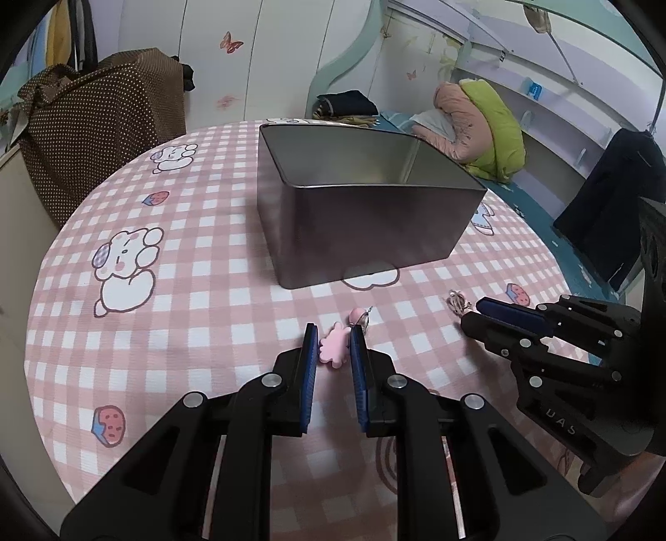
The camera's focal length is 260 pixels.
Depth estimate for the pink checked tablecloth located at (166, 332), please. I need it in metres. 0.113 m
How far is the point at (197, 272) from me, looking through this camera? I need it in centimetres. 14.4 cm
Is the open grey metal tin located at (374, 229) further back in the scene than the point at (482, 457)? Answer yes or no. Yes
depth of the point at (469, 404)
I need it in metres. 0.063 m
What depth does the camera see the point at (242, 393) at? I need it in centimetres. 7.0 cm
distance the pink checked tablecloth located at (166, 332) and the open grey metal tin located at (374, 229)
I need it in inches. 5.0 in
